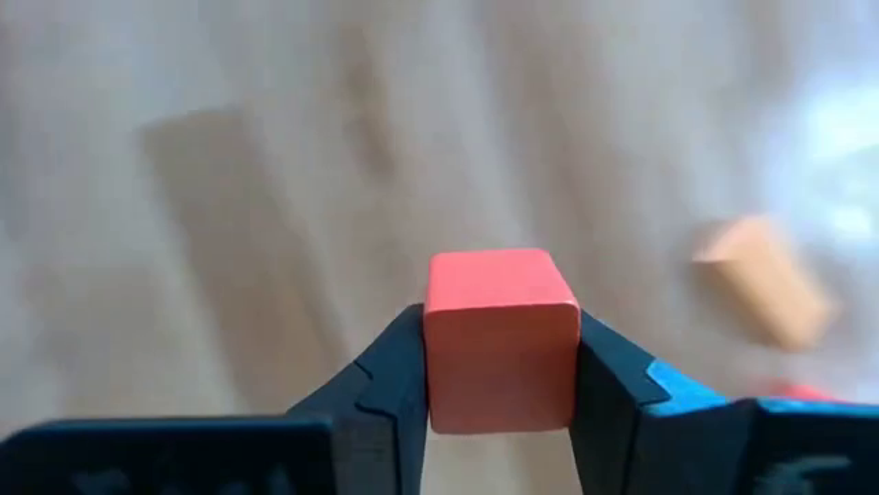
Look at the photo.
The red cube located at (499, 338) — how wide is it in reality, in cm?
2.9 cm
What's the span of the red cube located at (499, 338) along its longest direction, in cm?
4.1 cm
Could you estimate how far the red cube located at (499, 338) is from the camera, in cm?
8.3 cm
